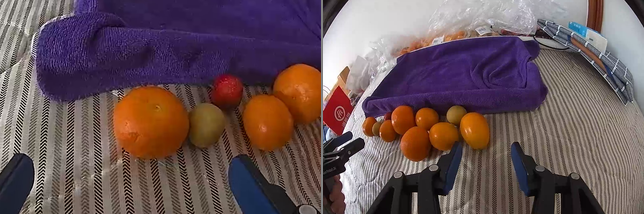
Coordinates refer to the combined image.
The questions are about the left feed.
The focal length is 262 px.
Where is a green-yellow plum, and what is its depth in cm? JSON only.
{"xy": [206, 125], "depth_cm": 13.9}
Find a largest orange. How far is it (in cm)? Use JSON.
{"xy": [151, 122], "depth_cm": 12.7}
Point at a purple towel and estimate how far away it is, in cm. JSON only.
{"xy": [204, 10], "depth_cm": 22.8}
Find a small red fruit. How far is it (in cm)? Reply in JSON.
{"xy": [226, 91], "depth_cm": 15.6}
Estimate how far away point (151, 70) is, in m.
0.166
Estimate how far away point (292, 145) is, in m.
0.152
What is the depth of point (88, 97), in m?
0.165
